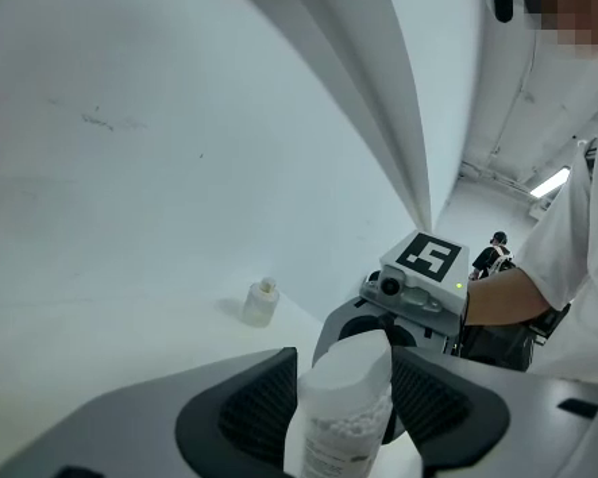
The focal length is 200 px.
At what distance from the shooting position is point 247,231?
0.50 metres

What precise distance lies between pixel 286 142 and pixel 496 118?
2.99 m

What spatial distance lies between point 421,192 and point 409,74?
3.761 feet

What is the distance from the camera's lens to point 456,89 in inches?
31.19

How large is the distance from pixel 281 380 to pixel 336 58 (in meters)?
0.64

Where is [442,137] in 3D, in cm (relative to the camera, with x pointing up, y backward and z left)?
(61.4, -92.8, -80.2)

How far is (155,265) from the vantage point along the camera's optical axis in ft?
1.19

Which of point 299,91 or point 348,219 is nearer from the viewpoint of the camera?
point 299,91

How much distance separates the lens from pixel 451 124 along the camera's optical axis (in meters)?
1.01

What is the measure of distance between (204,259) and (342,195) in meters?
0.52

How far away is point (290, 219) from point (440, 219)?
3.72 metres

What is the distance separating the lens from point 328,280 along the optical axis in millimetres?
964

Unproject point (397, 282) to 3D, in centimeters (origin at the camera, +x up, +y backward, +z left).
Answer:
(-4.1, -16.9, -8.9)

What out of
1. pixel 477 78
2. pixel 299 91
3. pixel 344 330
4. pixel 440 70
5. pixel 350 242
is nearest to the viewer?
pixel 344 330

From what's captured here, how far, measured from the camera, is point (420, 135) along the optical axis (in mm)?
686

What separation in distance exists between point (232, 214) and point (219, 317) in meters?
0.22

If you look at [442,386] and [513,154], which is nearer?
[442,386]

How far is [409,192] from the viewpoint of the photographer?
1.42 metres

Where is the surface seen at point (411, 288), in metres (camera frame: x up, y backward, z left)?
(-0.048, -0.171, -0.106)

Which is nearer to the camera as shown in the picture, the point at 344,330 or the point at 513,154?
the point at 344,330

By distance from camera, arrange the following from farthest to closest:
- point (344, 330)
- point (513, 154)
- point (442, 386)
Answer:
point (513, 154), point (344, 330), point (442, 386)

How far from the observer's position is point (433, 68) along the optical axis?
480 mm

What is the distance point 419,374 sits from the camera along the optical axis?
6.5 centimetres
